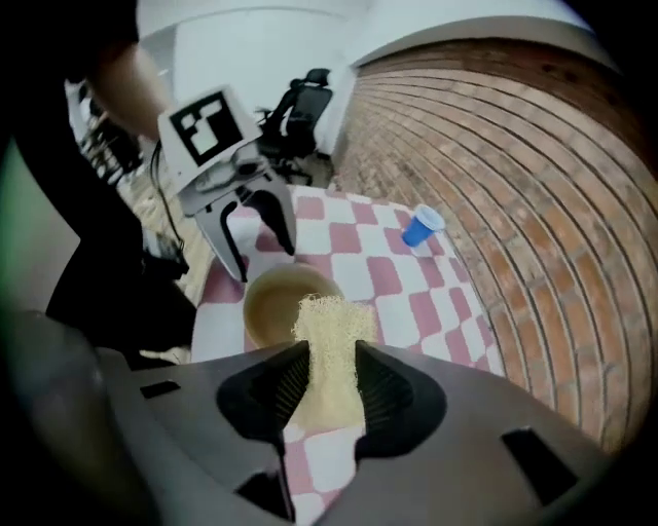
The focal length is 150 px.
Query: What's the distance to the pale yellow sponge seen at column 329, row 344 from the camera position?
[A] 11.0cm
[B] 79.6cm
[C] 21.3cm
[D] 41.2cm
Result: A
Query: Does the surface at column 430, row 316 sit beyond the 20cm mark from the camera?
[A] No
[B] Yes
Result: B
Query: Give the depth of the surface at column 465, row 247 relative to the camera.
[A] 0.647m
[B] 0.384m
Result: B
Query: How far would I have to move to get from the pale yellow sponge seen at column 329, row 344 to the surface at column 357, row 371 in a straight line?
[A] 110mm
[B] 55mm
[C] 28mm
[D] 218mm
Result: C
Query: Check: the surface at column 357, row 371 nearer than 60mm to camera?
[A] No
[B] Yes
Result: A
